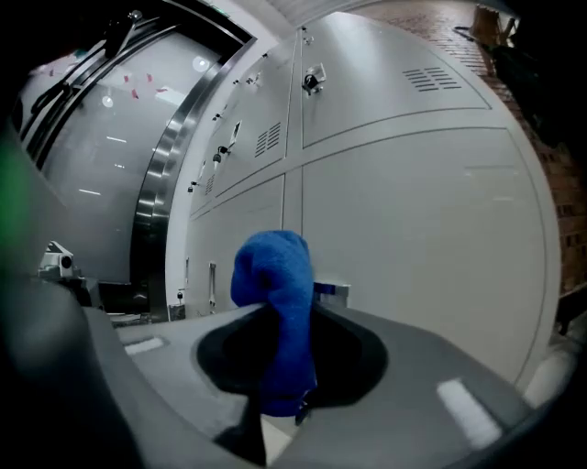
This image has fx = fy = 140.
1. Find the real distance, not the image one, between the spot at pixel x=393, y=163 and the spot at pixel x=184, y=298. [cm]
77.0 centimetres
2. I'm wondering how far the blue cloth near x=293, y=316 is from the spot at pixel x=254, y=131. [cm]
38.0 centimetres
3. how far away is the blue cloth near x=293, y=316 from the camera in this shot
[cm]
8.8 centimetres
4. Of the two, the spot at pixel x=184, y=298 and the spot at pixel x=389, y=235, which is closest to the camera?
The spot at pixel x=389, y=235
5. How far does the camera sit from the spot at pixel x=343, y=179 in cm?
14.1 centimetres
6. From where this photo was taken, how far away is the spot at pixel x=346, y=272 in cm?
12.7 centimetres
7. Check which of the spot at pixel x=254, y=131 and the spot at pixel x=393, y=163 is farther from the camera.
The spot at pixel x=254, y=131
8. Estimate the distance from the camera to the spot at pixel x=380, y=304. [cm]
10.3 centimetres
